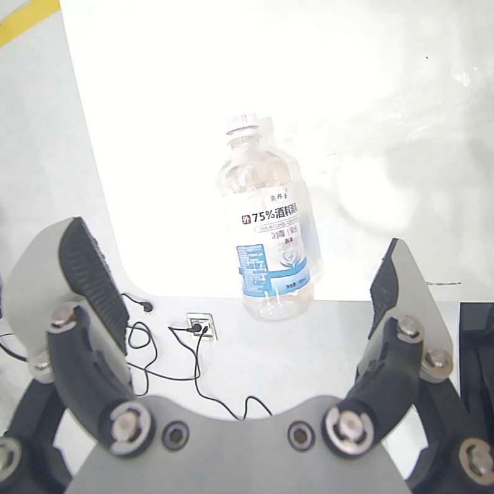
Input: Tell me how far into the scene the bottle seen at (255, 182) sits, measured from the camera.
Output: 0.243 metres
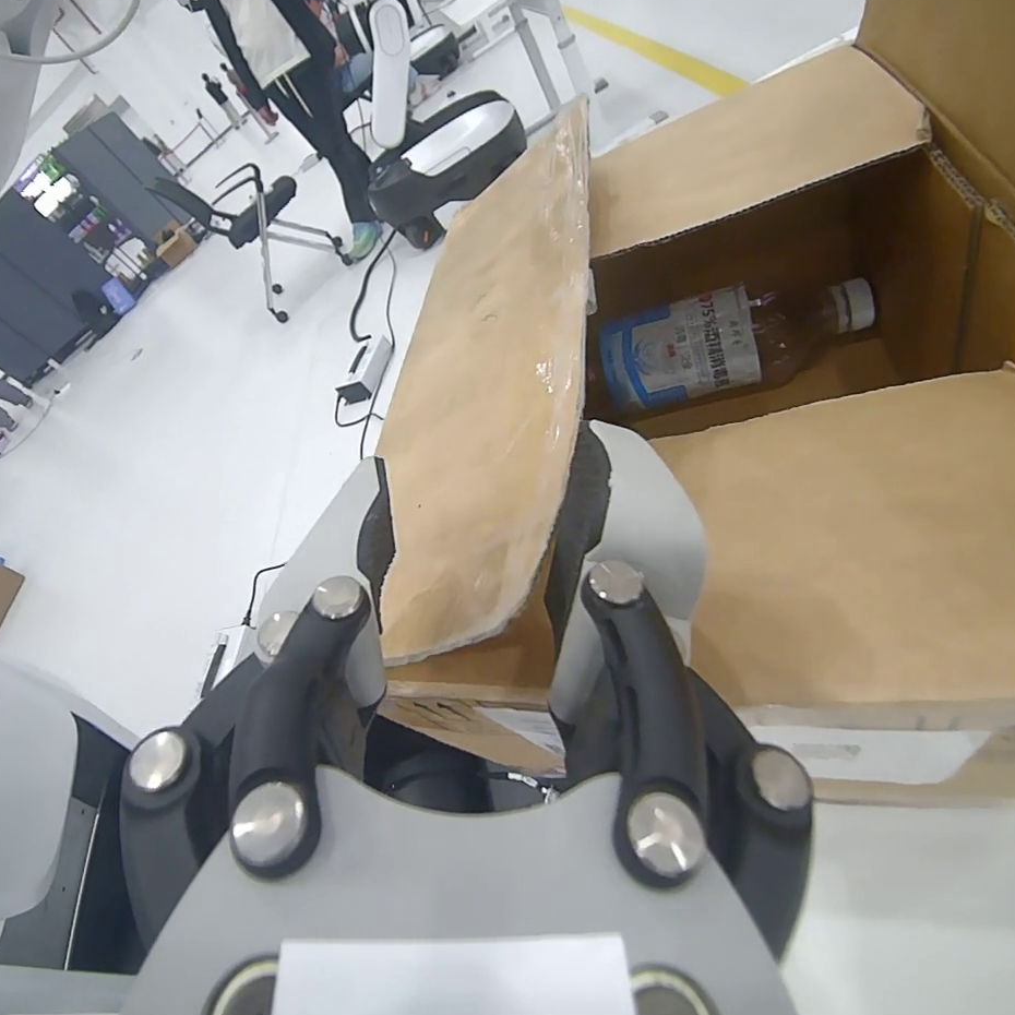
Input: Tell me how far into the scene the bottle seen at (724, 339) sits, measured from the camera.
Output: 0.309 metres
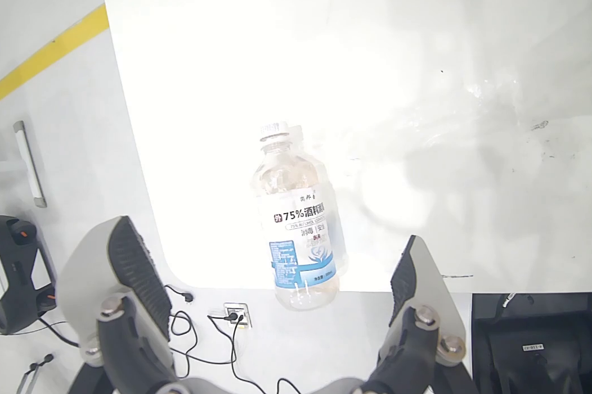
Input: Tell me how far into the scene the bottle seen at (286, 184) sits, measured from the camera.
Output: 0.243 metres
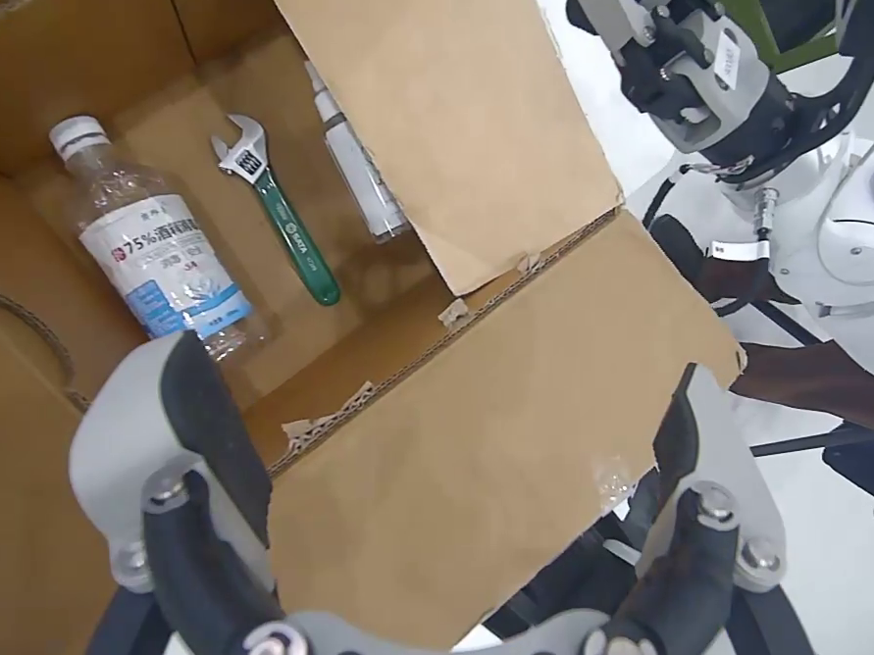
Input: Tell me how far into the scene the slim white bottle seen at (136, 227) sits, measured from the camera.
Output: 0.284 metres
